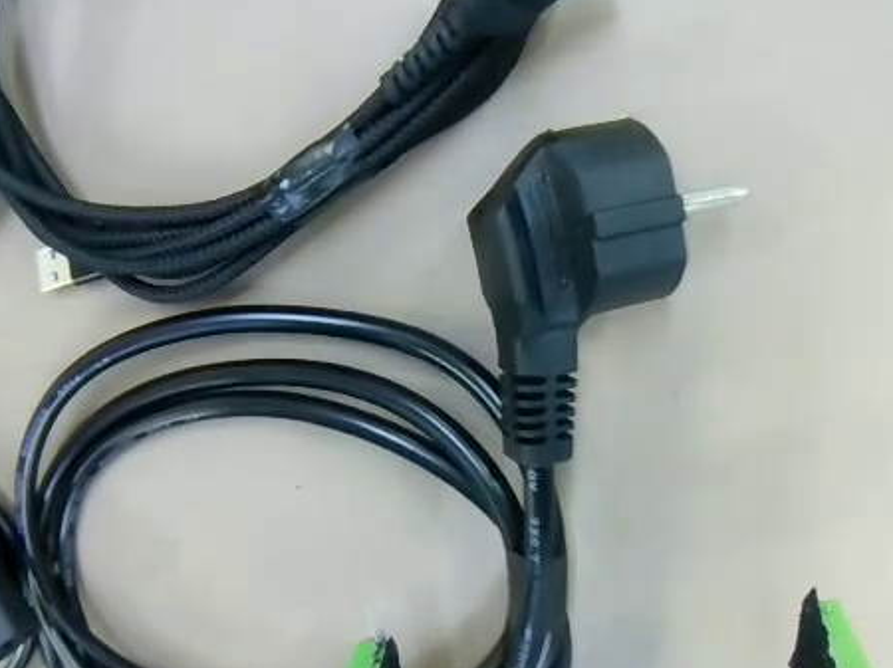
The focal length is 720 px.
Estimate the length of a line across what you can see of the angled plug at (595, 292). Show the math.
Real size ≈ 3.9 cm
Endpoints: (488, 310), (682, 278)
Size in pixels = √((682 − 488)² + (310 − 278)²) = 197 px
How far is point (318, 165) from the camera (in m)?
0.146
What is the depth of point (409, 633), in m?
0.197
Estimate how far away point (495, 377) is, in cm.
17.1
